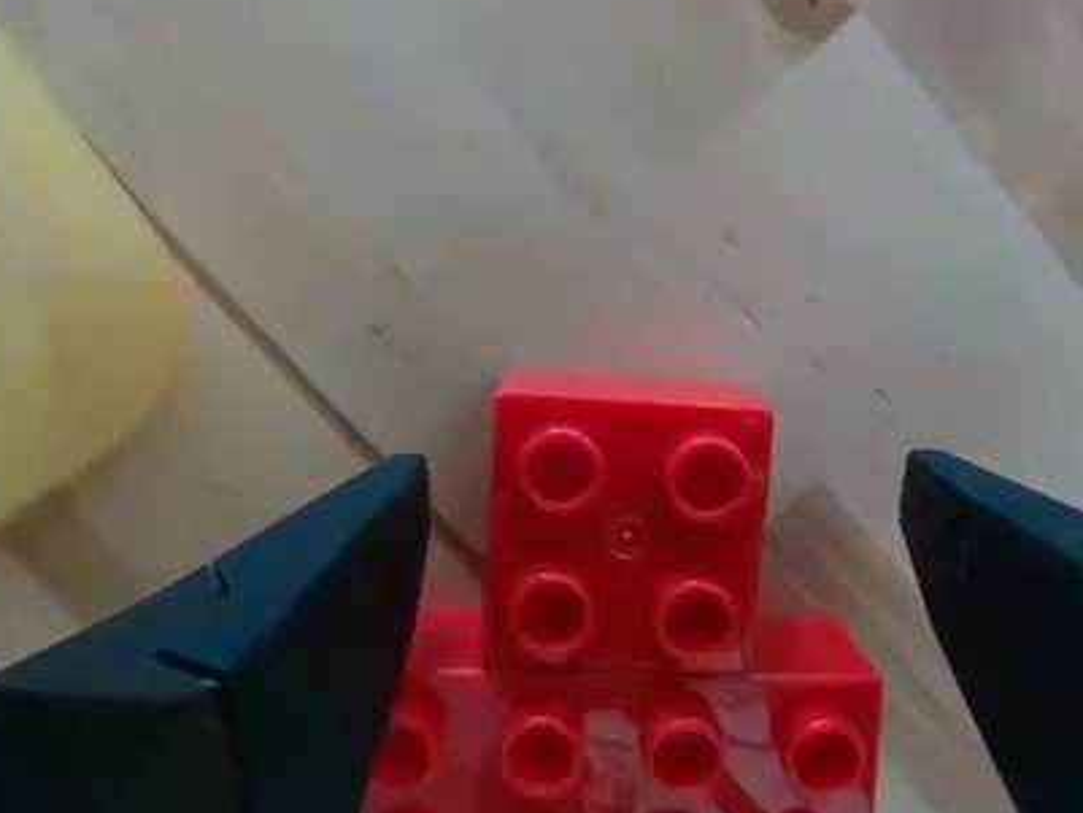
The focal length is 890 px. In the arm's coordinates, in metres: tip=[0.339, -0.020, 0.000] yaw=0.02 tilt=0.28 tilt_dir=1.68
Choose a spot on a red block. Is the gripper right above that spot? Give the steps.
Red block: pixel (630, 465)
Where the gripper would land: (691, 503)
Offset right in the image: about -0.007 m
Offset up in the image: about 0.007 m
Image right, in the arm's axes = (cos(yaw), sin(yaw)) = (cos(0.02), sin(0.02)) = (1.000, 0.020)
Image up, in the arm's axes = (-sin(yaw), cos(yaw)) = (-0.020, 1.000)
Move = offset right * image right + offset up * image up = -0.007 * (1.000, 0.020) + 0.007 * (-0.020, 1.000) = (-0.007, 0.007) m
Goal = tip + move = (0.339, -0.020) + (-0.007, 0.007) = (0.332, -0.013) m
Length of the move = sqrt((-0.007)^2 + 0.007^2) = 0.010 m
Lined up (within 0.02 m)? 0.010 < 0.02, so yes
